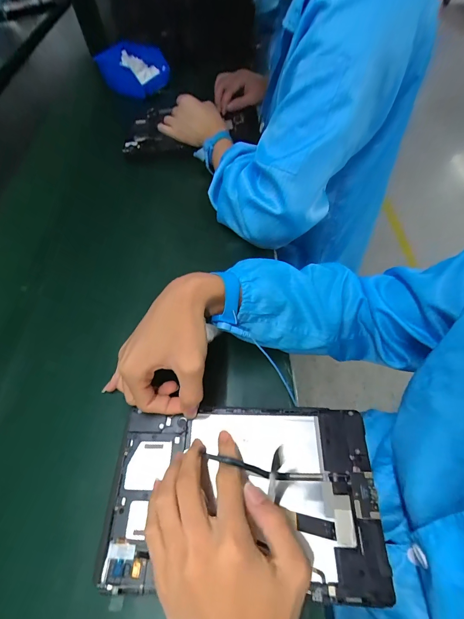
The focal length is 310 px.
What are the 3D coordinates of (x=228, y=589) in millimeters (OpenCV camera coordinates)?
(-2, 186, 208)

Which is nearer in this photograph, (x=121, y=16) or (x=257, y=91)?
(x=257, y=91)

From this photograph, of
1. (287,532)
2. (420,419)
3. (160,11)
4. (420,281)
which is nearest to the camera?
(287,532)

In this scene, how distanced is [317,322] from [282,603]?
0.243 metres

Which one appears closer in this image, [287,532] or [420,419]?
[287,532]

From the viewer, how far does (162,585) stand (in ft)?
0.739

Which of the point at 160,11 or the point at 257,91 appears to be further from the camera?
the point at 160,11

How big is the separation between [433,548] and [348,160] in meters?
0.462

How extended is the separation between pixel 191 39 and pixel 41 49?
559 mm

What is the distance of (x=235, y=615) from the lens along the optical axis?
0.205 m

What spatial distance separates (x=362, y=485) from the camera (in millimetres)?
287

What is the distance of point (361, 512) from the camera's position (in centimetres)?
27.6

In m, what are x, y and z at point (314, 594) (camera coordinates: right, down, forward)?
(0.066, 0.227, 0.249)

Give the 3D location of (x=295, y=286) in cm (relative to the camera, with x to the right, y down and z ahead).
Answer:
(7.1, -2.6, 35.1)

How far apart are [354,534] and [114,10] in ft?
3.381

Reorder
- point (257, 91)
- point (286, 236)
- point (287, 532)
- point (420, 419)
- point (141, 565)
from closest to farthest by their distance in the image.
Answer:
point (287, 532)
point (141, 565)
point (420, 419)
point (286, 236)
point (257, 91)

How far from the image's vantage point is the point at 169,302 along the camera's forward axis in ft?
0.974

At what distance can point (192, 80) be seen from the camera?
90.1 centimetres

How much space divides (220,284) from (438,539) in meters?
0.298

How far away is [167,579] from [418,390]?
0.898ft

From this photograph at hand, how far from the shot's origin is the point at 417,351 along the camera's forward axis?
1.175 feet

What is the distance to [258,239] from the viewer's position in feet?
1.510

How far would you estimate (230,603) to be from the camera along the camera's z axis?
0.679 feet
